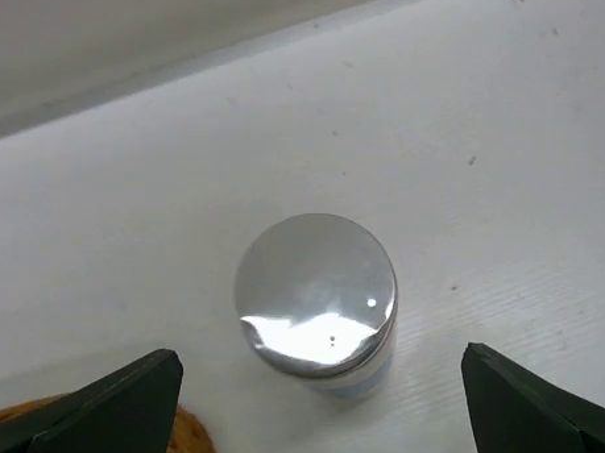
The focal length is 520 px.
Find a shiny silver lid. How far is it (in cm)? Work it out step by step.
Pixel: (316, 294)
Edge pixels: (296, 376), (335, 215)
Size in pixels = sqrt((335 - 296)^2 + (376 - 215)^2) = 166 px
Physical size: about 5.8 cm
Depth = focal length * physical size / size in pixels = 520 * 5.8 / 166 = 18.2 cm
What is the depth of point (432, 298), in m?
0.327
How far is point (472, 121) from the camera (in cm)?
35.8
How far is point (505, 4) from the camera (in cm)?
38.1
